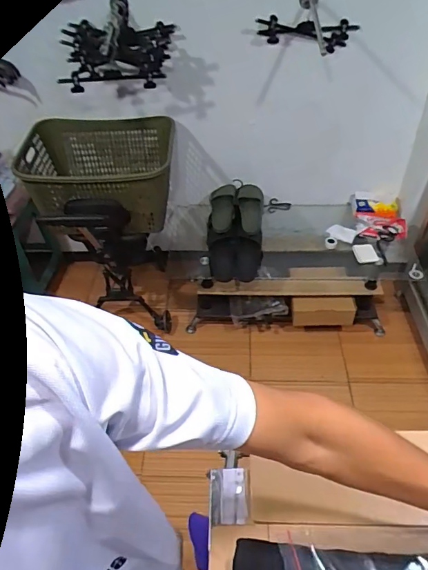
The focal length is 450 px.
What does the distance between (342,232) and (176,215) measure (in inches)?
30.29

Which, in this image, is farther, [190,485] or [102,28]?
[102,28]

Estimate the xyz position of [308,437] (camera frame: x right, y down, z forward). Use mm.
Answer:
(86, 140, 411)

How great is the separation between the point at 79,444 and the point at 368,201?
6.195 feet

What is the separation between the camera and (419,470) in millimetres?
428

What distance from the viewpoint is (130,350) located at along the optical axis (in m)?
0.306

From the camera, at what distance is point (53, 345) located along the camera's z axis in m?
0.267

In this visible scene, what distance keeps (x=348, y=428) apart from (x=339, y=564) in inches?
7.78

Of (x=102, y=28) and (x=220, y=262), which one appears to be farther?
(x=220, y=262)

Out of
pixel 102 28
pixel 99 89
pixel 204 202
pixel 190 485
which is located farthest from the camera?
pixel 204 202

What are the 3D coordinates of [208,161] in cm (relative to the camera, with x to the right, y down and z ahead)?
(-2.2, -52.4, 190.8)

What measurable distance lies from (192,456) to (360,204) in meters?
1.499

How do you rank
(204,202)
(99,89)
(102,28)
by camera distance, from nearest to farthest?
(102,28), (99,89), (204,202)

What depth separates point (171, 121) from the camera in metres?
1.741

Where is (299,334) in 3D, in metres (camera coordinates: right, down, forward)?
(0.380, 0.218, 1.980)

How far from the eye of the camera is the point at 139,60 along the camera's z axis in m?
1.486

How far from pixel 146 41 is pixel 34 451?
58.94 inches

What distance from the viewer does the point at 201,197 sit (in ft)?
6.613

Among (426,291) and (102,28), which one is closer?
(102,28)

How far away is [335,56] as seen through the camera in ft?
5.311

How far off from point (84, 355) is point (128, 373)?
3.4 cm

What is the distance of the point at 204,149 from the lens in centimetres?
187.5

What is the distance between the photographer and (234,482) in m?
0.594
